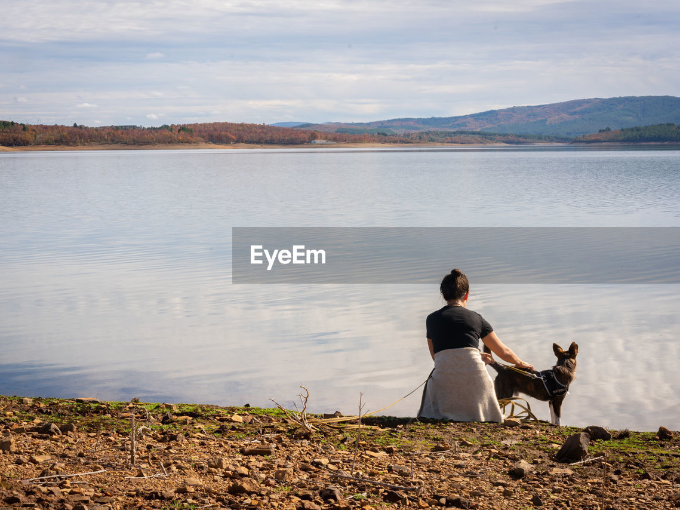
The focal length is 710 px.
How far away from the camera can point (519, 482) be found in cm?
426

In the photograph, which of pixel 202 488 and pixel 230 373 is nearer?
pixel 202 488

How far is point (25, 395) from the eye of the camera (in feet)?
22.4

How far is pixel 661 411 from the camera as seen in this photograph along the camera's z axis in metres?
6.23

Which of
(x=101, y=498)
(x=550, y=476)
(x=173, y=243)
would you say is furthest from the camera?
(x=173, y=243)

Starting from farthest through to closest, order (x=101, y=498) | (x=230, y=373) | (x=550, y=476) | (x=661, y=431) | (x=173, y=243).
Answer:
(x=173, y=243)
(x=230, y=373)
(x=661, y=431)
(x=550, y=476)
(x=101, y=498)

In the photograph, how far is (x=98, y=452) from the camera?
4499 mm

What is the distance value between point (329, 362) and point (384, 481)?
11.4ft

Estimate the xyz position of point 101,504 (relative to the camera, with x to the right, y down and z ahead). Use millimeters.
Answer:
(-1209, 1266, 3615)

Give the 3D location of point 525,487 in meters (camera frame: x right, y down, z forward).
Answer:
(1.09, 1.37, 4.18)

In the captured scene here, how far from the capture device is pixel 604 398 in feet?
21.6

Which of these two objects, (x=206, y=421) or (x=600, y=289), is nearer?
(x=206, y=421)

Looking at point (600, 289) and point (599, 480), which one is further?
point (600, 289)

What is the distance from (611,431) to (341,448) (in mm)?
2244

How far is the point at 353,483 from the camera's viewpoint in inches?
163

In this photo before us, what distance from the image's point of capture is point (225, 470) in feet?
13.9

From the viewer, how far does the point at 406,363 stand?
762 centimetres

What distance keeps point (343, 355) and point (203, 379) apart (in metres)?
1.58

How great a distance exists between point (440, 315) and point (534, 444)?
46.5 inches

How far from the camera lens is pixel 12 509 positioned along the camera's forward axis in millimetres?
3429

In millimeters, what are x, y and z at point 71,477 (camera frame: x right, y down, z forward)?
(-1504, 1246, 3999)

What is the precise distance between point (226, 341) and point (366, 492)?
474 cm

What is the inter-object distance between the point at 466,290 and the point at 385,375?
1.91 meters
